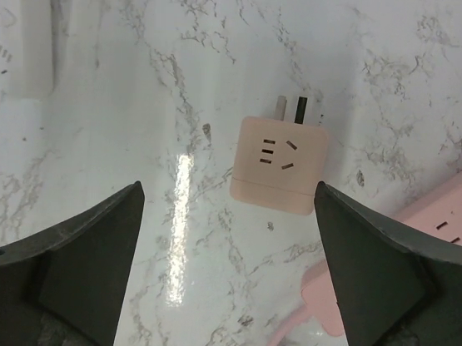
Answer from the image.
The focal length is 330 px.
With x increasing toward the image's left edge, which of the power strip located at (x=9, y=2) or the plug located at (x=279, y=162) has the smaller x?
the plug
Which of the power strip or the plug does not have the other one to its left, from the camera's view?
the power strip
